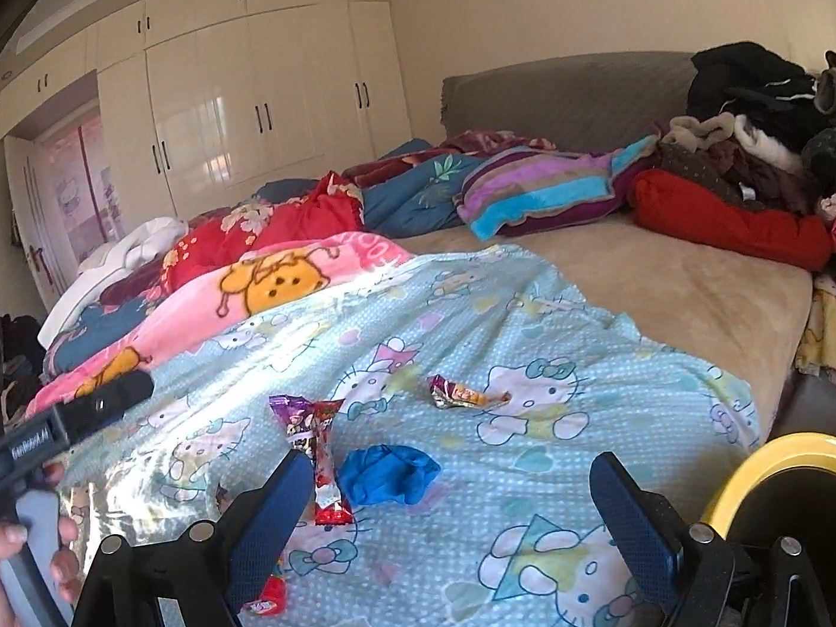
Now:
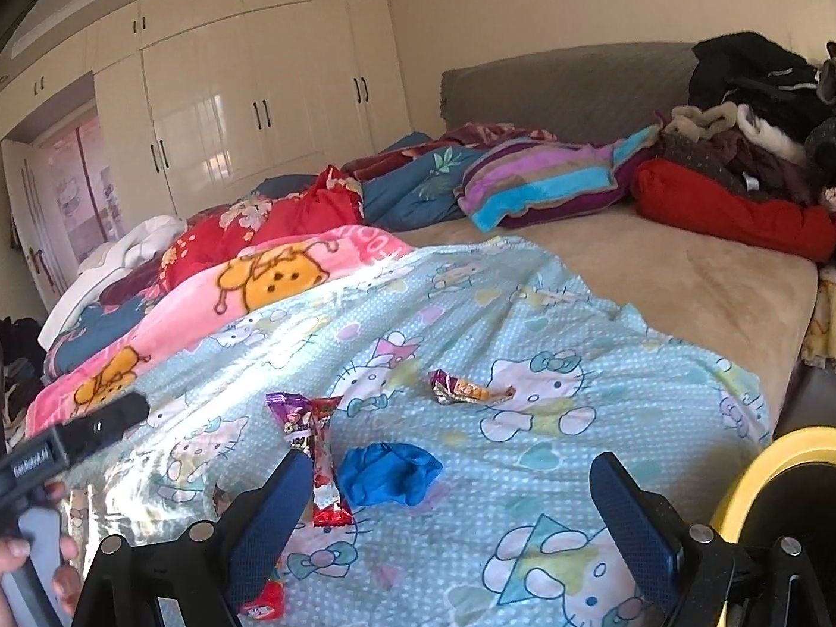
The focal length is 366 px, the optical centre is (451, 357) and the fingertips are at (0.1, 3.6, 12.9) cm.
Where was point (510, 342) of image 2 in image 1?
[507, 349]
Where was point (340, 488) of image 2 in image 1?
[341, 488]
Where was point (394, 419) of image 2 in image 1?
[394, 422]
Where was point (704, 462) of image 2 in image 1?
[694, 467]
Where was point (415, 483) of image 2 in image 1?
[414, 484]
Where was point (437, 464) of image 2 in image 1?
[435, 466]
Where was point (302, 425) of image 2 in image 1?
[304, 426]
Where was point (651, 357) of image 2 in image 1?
[643, 365]
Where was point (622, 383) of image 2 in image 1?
[615, 390]
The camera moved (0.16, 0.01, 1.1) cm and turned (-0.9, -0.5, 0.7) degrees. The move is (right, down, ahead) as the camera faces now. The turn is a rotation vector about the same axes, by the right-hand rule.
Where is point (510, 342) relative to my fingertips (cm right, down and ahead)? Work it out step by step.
Match in image 1: (507, 349)
Lens distortion: small
With the camera's turn undone = (507, 349) rotated by (0.9, 0.5, -0.7) degrees = (510, 343)
Disparity in y = 343 - 342 = 1 px, too small to triangulate
Estimated depth: about 37.8 cm
Right of the camera = (x - centre x) * depth / focal length = (510 - 451) * 37.8 / 366 = 6.1 cm
Down from the camera = (y - centre y) * depth / focal length = (342 - 357) * 37.8 / 366 = -1.5 cm
From the fingertips = (right, down, depth) - fingertips = (6.1, -1.5, 37.8) - (0.1, 3.6, 12.9) = (6.0, -5.1, 24.9) cm
Between the fingers? no
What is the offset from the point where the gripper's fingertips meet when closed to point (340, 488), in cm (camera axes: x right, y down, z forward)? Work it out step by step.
Match in image 1: (341, 488)
Lens distortion: small
With the camera's turn undone = (341, 488) rotated by (0.9, 0.5, -0.7) degrees = (347, 483)
Disparity in x = 347 - 340 = 7 px, too small to triangulate
Estimated depth: about 24.4 cm
Right of the camera: about -8.0 cm
Down from the camera: about 9.5 cm
From the fingertips = (right, down, depth) - fingertips = (-8.0, 9.5, 24.4) - (0.1, 3.6, 12.9) = (-8.1, 5.9, 11.5) cm
Between the fingers? no
